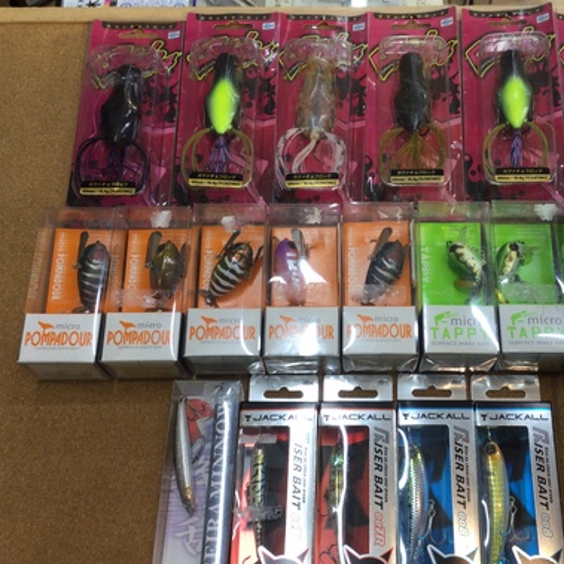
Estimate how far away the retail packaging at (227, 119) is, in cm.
54.8
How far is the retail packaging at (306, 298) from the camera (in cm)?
50.9
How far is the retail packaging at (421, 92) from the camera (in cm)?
55.0
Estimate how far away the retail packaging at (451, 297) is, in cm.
51.1
